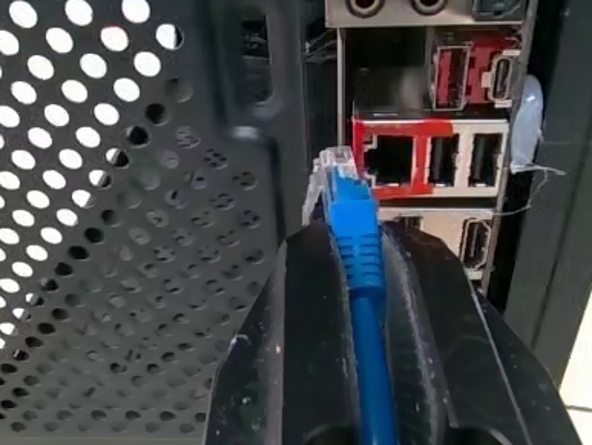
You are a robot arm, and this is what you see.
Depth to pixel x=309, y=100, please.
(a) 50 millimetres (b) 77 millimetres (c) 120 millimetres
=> c
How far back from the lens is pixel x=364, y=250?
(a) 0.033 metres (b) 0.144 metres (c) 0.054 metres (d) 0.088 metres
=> d
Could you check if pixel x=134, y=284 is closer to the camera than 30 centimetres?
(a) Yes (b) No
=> a
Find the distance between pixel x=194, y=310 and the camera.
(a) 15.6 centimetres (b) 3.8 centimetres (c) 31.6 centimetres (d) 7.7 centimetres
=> a
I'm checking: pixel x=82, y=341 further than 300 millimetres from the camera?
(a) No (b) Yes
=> a
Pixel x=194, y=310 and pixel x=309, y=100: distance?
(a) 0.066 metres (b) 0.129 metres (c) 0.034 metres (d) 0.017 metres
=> a
